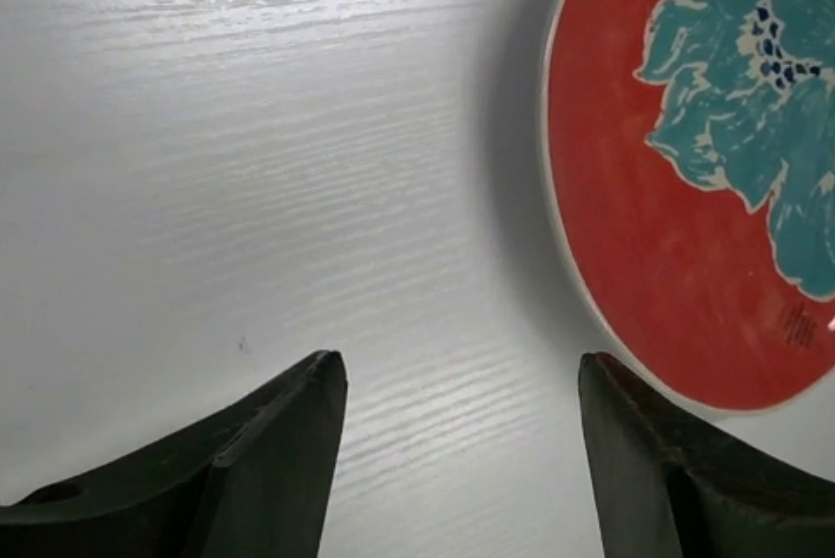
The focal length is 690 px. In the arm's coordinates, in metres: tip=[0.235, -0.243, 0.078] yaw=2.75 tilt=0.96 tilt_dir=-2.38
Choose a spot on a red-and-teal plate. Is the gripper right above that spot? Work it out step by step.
Red-and-teal plate: pixel (725, 140)
Going straight down, the gripper lands at: (354, 336)
Error right in the image ≈ 0.149 m
Error up in the image ≈ 0.070 m
Image right, in the arm's axes = (cos(yaw), sin(yaw)) = (cos(2.75), sin(2.75)) = (-0.924, 0.382)
Image up, in the arm's axes = (-sin(yaw), cos(yaw)) = (-0.382, -0.924)
Move = error right · image right + error up · image up = 0.149 · (-0.924, 0.382) + 0.070 · (-0.382, -0.924) = (-0.164, -0.008) m
New position = tip + move = (0.235, -0.243) + (-0.164, -0.008) = (0.071, -0.251) m
Distance to move = √((-0.164)² + (-0.008)²) = 0.164 m
Lined up (within 0.02 m)? 0.164 ≥ 0.02, so no
